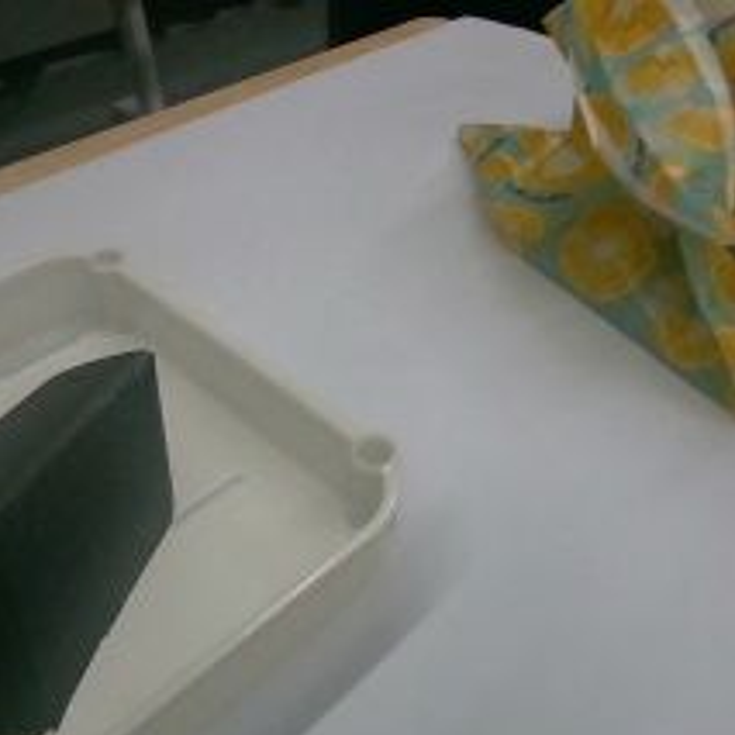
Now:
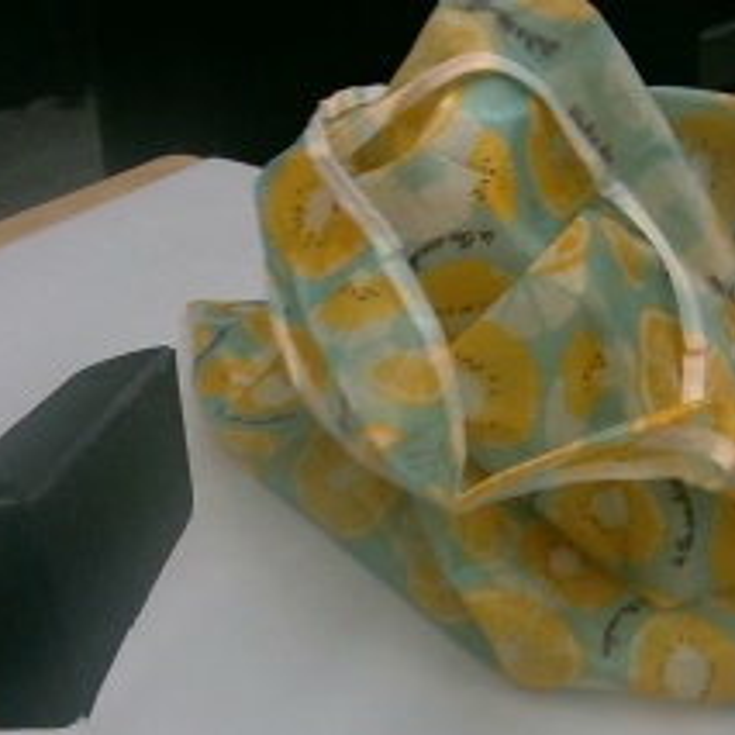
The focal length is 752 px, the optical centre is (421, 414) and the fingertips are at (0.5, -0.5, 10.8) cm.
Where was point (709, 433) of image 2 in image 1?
out of view
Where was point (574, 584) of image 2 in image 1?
out of view
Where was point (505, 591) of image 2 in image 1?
out of view
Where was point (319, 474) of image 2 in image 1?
[584, 248]
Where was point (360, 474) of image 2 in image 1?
[625, 242]
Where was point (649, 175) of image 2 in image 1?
out of view
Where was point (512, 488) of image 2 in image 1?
out of view
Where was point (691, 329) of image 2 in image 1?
out of view
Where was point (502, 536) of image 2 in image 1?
out of view
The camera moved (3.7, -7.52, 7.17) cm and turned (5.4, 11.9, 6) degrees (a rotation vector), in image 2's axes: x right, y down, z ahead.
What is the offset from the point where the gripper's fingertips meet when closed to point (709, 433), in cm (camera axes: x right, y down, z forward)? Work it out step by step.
Same point in image 1: out of view, so can't triangulate
Estimated depth ~ 20.6 cm
Right of the camera = (x - centre x) * depth / focal length = (709 - 421) * 20.6 / 752 = 7.9 cm
Down from the camera = (y - centre y) * depth / focal length = (433 - 414) * 20.6 / 752 = 0.5 cm
From the fingertips = (right, down, depth) - fingertips = (7.9, 0.5, 20.6) - (0.5, -0.5, 10.8) = (7.4, 1.0, 9.8) cm
Would the fingertips close on that exact spot? no
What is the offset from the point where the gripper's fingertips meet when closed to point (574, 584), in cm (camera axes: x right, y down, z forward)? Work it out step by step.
Same point in image 1: out of view, so can't triangulate
Estimated depth ~ 28.5 cm
Right of the camera = (x - centre x) * depth / focal length = (574 - 421) * 28.5 / 752 = 5.8 cm
Down from the camera = (y - centre y) * depth / focal length = (584 - 414) * 28.5 / 752 = 6.4 cm
From the fingertips = (right, down, depth) - fingertips = (5.8, 6.4, 28.5) - (0.5, -0.5, 10.8) = (5.3, 6.9, 17.7) cm
Would the fingertips close on that exact spot? no
